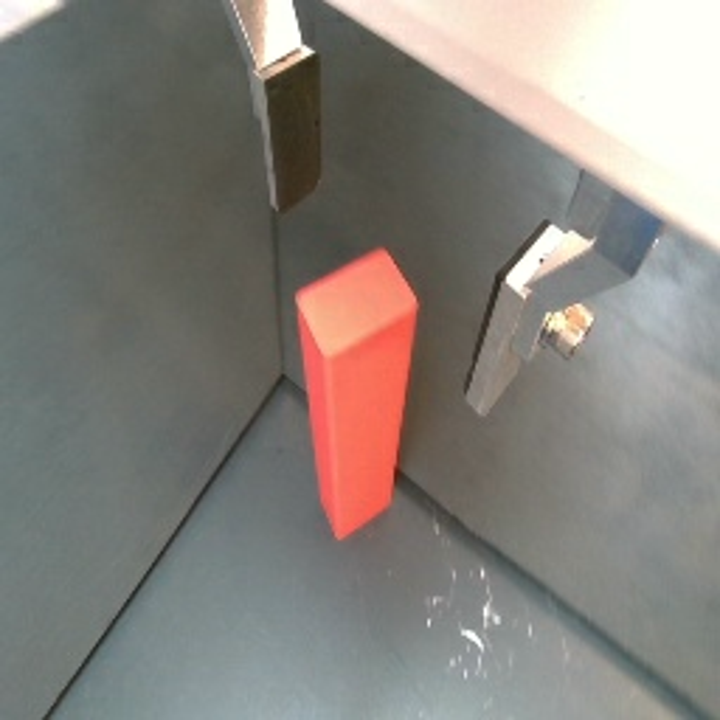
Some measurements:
[request] Given the spot at pixel (85,133) and the spot at pixel (262,406), return the one closer to the camera.
[reply] The spot at pixel (85,133) is in front.
[request] Report the depth value at the spot at pixel (282,586). (Unit: millimetres)
[reply] Around 267 millimetres.
[request] What's the camera's distance to the spot at pixel (355,367)? (Unit: millimetres)
[reply] 169 millimetres from the camera.
[request] Looking at this photo, is the spot at pixel (395,637) farther from the camera than the spot at pixel (271,350)? Return a boolean.
[reply] False
[request] Where along the depth axis is the spot at pixel (97,490), counting from the camera? (Unit: millimetres)
[reply] About 246 millimetres.
